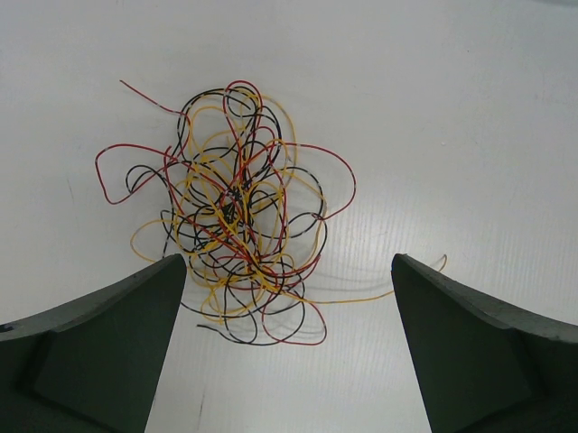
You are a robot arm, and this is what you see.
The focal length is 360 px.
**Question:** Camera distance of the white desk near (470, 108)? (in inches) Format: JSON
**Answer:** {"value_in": 12.0}

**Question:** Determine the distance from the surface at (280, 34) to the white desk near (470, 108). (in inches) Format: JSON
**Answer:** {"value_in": 6.9}

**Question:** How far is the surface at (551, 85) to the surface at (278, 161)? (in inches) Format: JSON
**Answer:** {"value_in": 9.8}

